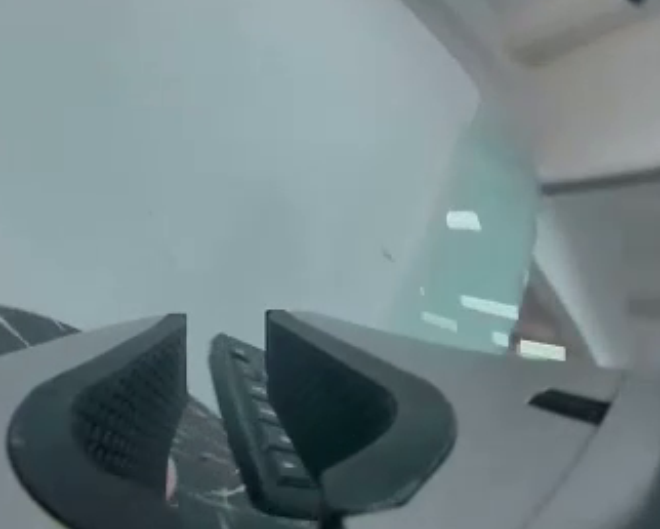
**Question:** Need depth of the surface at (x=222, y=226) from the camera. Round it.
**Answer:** 83 centimetres

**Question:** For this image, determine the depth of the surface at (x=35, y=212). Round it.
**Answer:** 54 centimetres

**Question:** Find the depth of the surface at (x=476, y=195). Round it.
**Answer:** 141 centimetres

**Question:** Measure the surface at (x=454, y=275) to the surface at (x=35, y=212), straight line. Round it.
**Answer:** 147 centimetres

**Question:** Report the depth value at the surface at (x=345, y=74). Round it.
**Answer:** 100 centimetres

